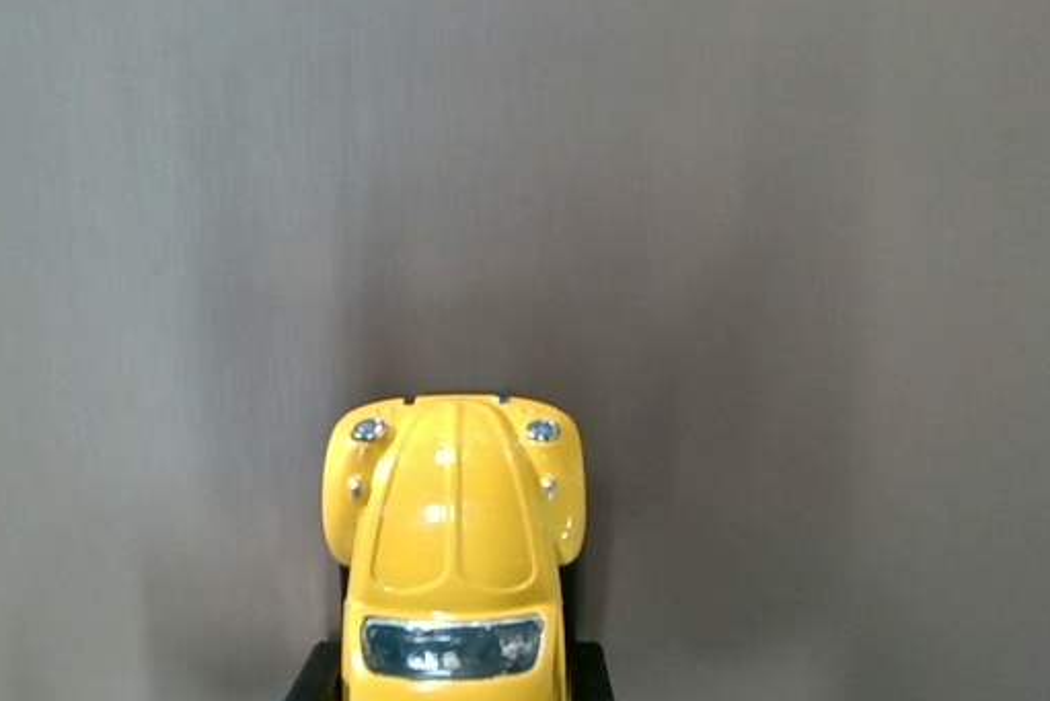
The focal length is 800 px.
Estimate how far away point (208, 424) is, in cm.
14.7
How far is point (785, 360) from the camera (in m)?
0.16
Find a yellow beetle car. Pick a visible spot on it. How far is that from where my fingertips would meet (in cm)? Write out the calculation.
Where the fingertips would meet: at (455, 684), depth: about 16.4 cm
Yellow beetle car: at (451, 492), depth: about 13.2 cm
Forward = object depth - fingertip depth = 13.2 - 16.4 = -3.2 cm
Right of the fingertips: about 0.1 cm
Down from the fingertips: about -4.4 cm
Distance = sqrt(forward^2 + right^2 + down^2) = sqrt((-3.2)^2 + 0.1^2 + (-4.4)^2) = 5.4 cm
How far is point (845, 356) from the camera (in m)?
0.16
